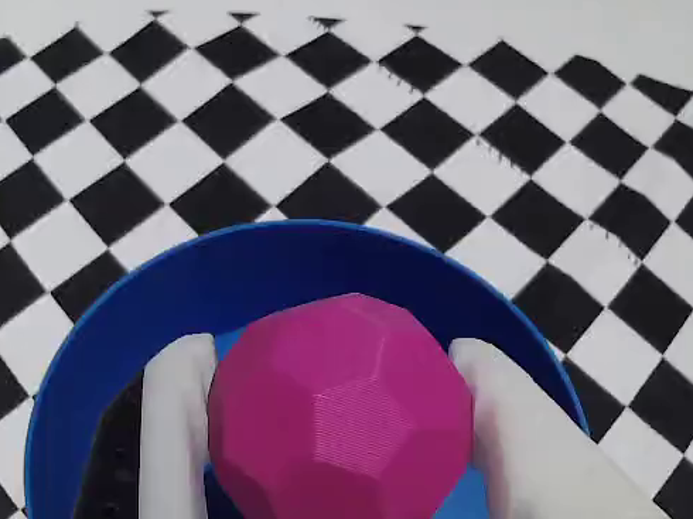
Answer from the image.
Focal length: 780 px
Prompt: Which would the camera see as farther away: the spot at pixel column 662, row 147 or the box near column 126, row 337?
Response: spot at pixel column 662, row 147

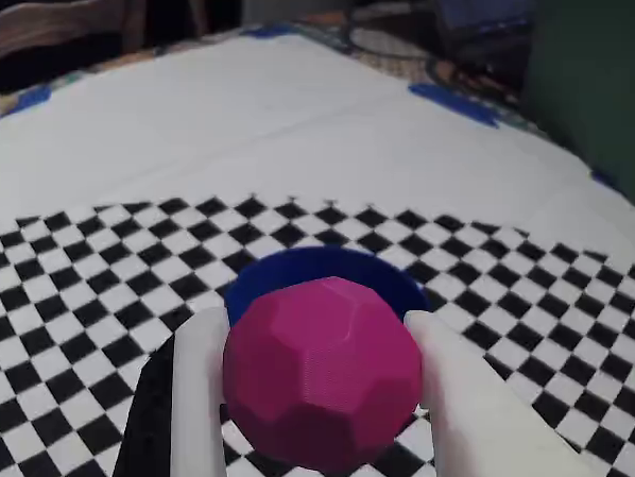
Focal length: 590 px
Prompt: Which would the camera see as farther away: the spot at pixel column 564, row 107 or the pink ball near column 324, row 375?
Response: spot at pixel column 564, row 107

